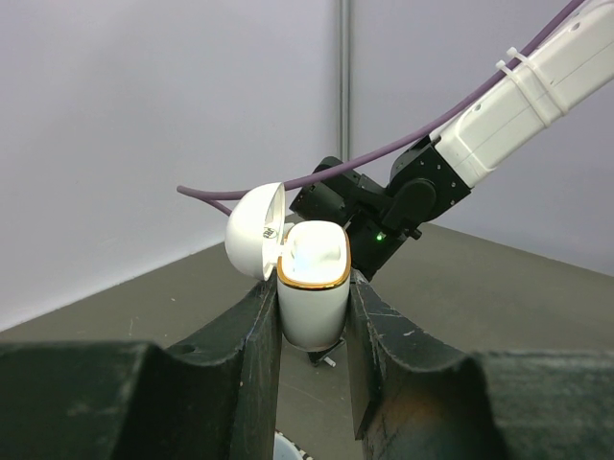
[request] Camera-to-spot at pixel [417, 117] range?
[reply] 868 millimetres
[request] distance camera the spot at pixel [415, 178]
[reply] 346 millimetres
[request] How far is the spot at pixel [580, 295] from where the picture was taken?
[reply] 589 millimetres
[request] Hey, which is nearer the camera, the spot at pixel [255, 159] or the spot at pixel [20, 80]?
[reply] the spot at pixel [20, 80]
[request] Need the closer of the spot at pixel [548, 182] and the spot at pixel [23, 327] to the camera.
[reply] the spot at pixel [23, 327]
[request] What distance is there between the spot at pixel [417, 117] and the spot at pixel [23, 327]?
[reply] 855 millimetres
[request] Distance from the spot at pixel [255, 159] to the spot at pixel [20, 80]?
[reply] 439 millimetres
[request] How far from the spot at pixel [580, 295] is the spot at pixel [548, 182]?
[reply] 238 millimetres
